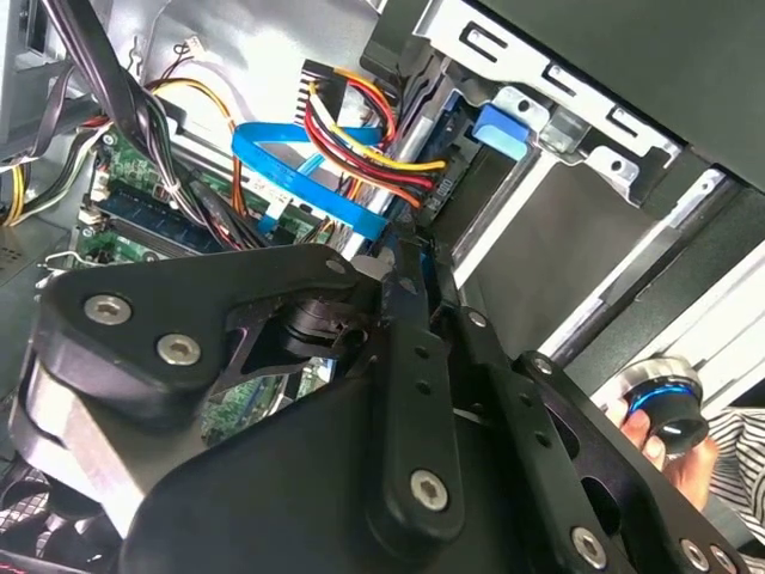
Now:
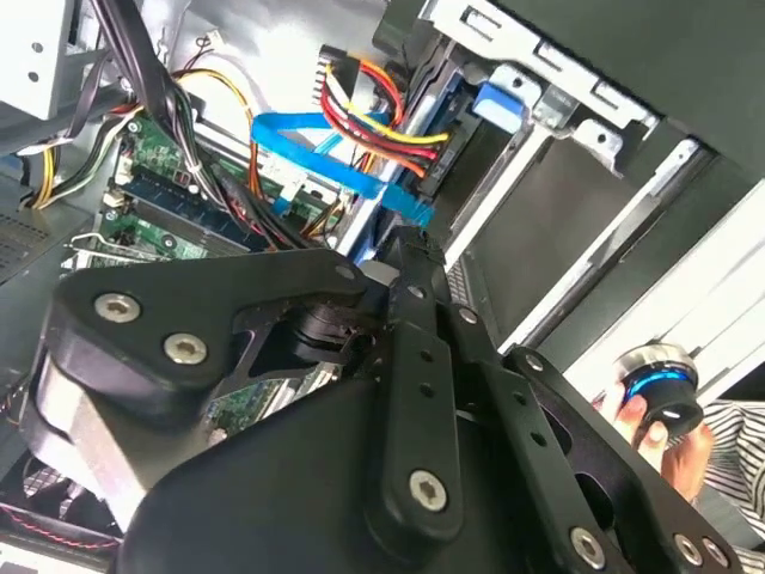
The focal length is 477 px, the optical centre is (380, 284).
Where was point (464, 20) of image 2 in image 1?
[464, 39]
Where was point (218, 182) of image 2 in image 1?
[198, 201]
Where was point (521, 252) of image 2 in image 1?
[523, 273]
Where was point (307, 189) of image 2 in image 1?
[296, 203]
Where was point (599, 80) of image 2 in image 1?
[616, 106]
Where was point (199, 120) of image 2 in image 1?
[179, 131]
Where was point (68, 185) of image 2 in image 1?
[42, 201]
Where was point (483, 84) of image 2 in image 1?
[485, 106]
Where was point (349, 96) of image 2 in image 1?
[335, 117]
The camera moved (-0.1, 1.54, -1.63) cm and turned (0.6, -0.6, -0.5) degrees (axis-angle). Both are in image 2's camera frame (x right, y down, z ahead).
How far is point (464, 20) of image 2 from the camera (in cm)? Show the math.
Match in image 1: (464, 39)
Lens distortion: small
With the camera's turn undone = (464, 39) rotated by (-0.6, 0.6, 0.5) degrees = (471, 46)
Shift in y = 46 - 20 = 26 px
Pixels from centre = 46 - 284 = -238 px
Depth = (focal length * move down - pixels from centre * move ahead) / shift = (477 * 1.54 - (-238) * (-1.63)) / 26 = (734.58 - 387.94) / 26 = 346.64 / 26 = 13.3 cm
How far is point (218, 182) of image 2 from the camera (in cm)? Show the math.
Match in image 1: (198, 201)
Lens distortion: small
With the camera's turn undone = (198, 201) rotated by (-0.6, 0.6, 0.5) degrees = (205, 205)
Shift in y = 205 - 182 = 23 px
Pixels from centre = 205 - 284 = -79 px
Depth = (focal length * move down - pixels from centre * move ahead) / shift = (477 * 1.54 - (-79) * (-1.63)) / 23 = (734.58 - 128.77) / 23 = 605.81 / 23 = 26.3 cm
